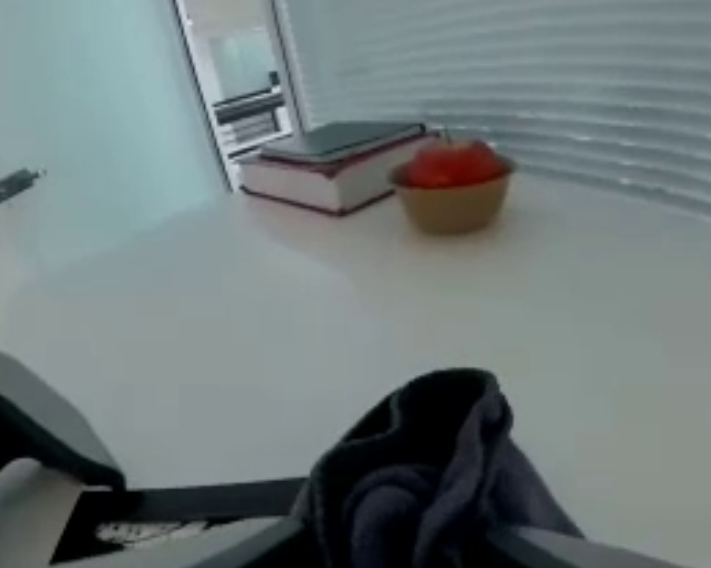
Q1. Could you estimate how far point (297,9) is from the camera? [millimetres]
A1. 839 millimetres.

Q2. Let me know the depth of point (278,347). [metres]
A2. 0.270 metres.

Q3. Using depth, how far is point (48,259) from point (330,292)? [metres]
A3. 1.746 metres.

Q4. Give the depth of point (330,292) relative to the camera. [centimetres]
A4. 31.8 centimetres.

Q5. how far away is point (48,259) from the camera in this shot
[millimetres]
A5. 1533 millimetres.

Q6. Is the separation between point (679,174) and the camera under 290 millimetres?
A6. Nope.

